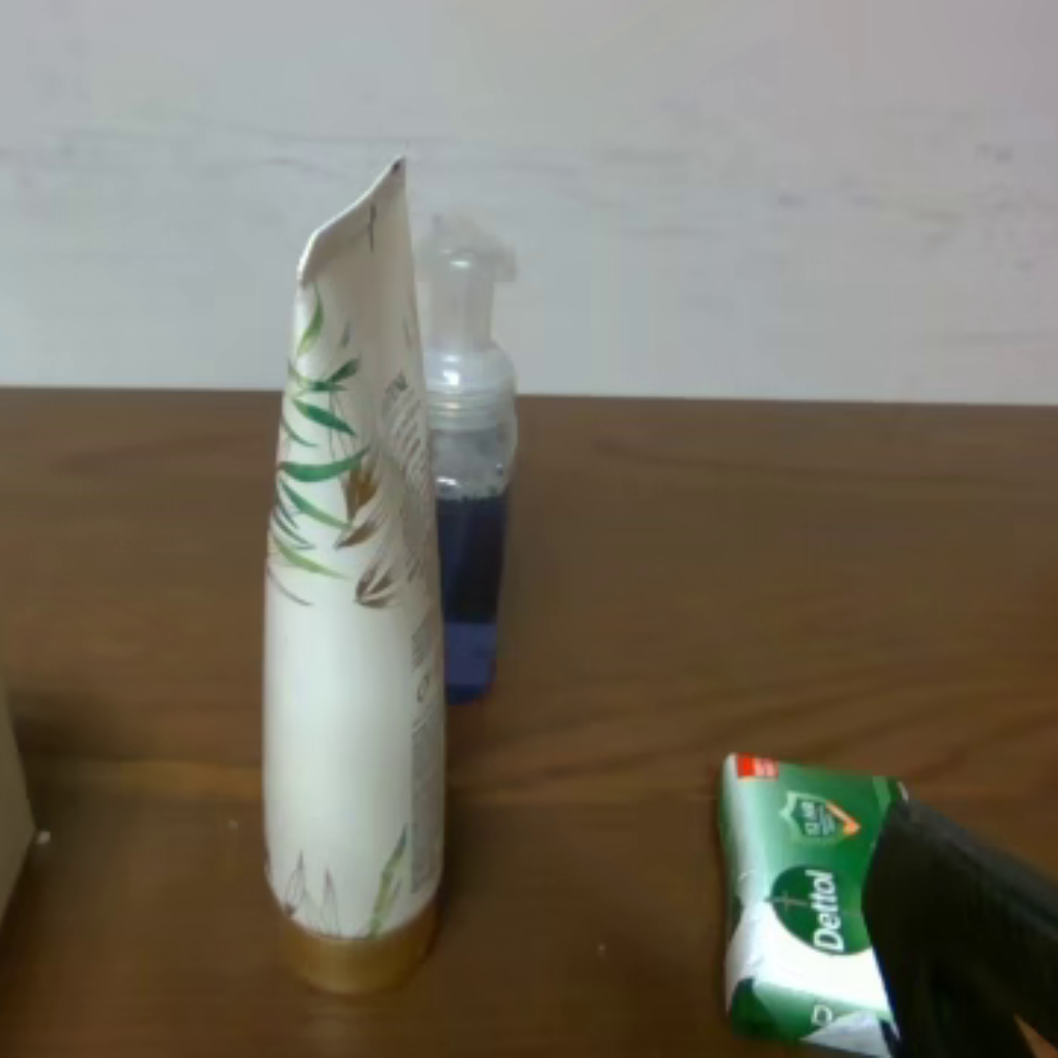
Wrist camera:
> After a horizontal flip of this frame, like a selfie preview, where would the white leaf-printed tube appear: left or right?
right
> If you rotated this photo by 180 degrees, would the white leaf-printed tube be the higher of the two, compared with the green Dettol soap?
no
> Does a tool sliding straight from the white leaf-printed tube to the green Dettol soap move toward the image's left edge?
no
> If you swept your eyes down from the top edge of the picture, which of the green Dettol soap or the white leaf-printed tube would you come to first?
the white leaf-printed tube
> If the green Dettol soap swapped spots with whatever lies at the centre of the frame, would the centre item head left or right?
right
